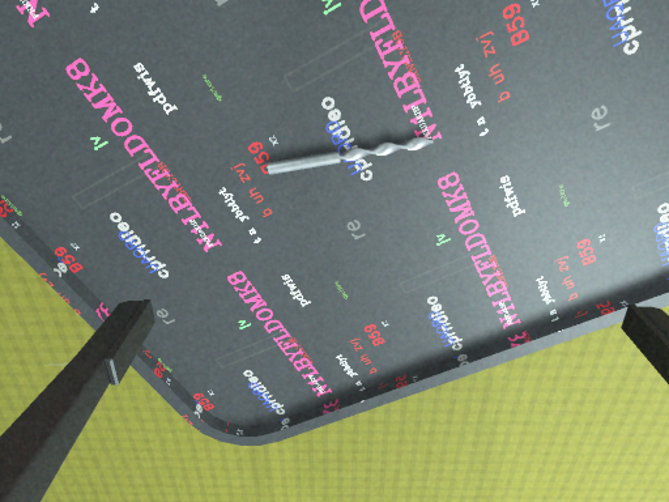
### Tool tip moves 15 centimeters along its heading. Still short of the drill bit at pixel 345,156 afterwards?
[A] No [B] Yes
[A]

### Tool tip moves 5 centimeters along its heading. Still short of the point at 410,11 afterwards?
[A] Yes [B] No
[A]

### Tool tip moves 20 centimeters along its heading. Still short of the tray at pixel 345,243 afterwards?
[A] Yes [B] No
[B]

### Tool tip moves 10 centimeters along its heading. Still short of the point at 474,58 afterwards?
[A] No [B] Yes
[A]

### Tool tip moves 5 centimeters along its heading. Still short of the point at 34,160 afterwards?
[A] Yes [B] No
[A]

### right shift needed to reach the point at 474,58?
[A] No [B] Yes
[B]

